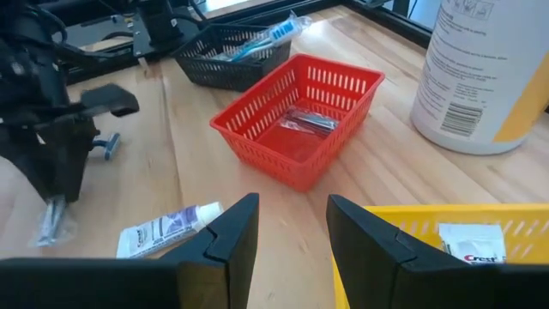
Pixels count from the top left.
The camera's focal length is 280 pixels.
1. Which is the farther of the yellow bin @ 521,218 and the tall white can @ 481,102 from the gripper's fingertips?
tall white can
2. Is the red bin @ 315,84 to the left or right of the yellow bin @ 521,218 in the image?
left
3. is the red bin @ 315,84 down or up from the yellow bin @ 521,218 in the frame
up
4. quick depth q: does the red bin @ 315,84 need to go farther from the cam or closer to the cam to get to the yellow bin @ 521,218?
closer
